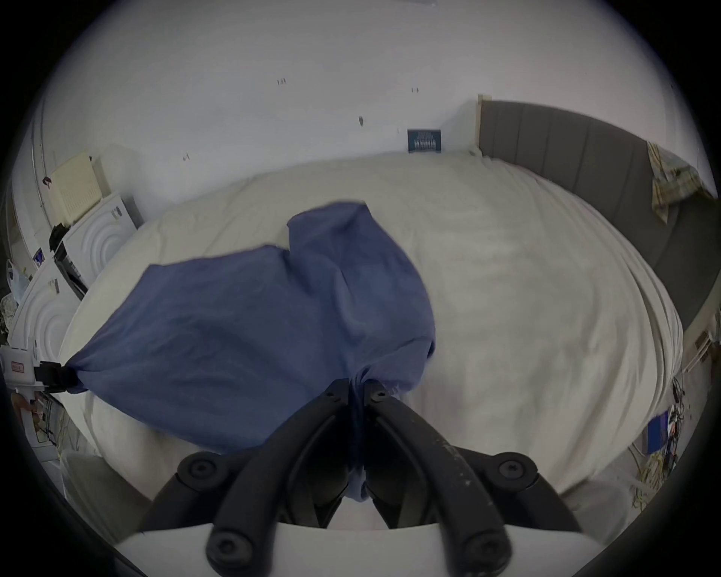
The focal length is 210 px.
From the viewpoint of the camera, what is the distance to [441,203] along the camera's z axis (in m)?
0.40

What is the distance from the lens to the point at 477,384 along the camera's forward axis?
16.7 cm

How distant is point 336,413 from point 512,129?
0.99 meters

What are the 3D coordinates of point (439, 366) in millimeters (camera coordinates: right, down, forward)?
(75, 73, 186)

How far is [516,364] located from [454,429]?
9.4 cm

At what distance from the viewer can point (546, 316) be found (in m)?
0.20

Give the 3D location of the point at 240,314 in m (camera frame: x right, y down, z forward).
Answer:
(-0.150, 0.031, 0.237)

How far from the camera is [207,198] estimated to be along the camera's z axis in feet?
2.43

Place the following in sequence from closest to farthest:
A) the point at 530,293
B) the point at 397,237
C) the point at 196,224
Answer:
the point at 530,293 < the point at 397,237 < the point at 196,224

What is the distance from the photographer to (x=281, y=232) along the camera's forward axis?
0.38m

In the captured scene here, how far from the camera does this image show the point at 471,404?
6.14 inches

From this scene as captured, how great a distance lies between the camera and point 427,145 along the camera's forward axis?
2.951 feet

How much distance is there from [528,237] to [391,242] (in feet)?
0.84

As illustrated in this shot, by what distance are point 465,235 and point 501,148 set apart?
0.71m

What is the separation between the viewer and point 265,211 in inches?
18.60

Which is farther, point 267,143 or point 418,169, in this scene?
point 267,143

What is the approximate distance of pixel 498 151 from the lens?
65.1 cm

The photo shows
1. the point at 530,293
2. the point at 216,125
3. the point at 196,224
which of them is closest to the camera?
the point at 530,293

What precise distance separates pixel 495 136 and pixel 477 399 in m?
1.01

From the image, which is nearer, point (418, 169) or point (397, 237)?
point (397, 237)

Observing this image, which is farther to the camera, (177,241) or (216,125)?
(216,125)

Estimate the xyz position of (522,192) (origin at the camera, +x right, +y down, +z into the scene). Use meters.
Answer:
(0.423, -0.253, 0.413)

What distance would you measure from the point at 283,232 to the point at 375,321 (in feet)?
0.92
